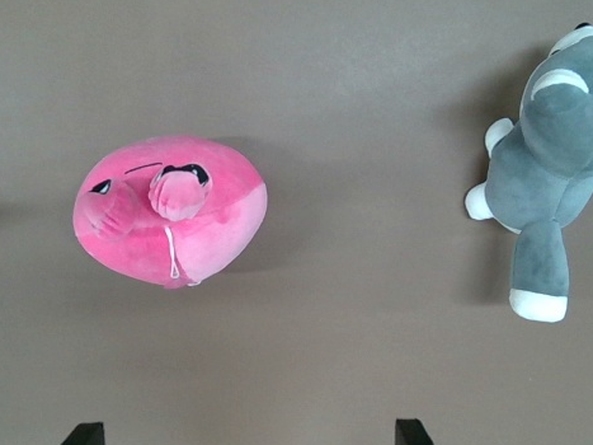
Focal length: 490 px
* **more remote of the husky plush at pixel (565, 153) and the surface at (271, 238):** surface at (271, 238)
* **the pink toy at pixel (170, 212) camera depth (cm):** 38
* **the surface at (497, 416) z distance from camera (cm):** 62
* **distance from camera to the surface at (478, 14) (cm):** 53
